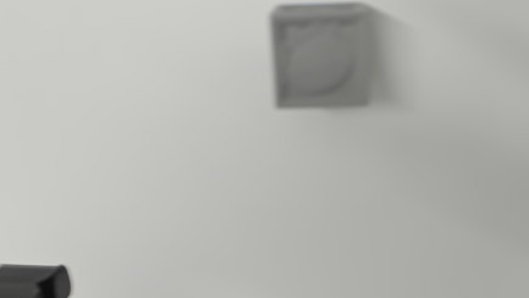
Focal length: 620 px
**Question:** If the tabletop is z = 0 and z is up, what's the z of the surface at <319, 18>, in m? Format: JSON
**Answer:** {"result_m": 0.046}

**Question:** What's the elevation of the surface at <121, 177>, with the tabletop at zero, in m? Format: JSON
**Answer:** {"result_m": 0.000}

